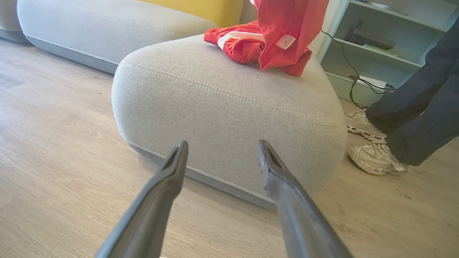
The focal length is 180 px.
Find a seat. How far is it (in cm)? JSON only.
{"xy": [222, 96], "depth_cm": 35.4}
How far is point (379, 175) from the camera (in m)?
0.757
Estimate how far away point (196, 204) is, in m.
0.501
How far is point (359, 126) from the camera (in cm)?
99.6
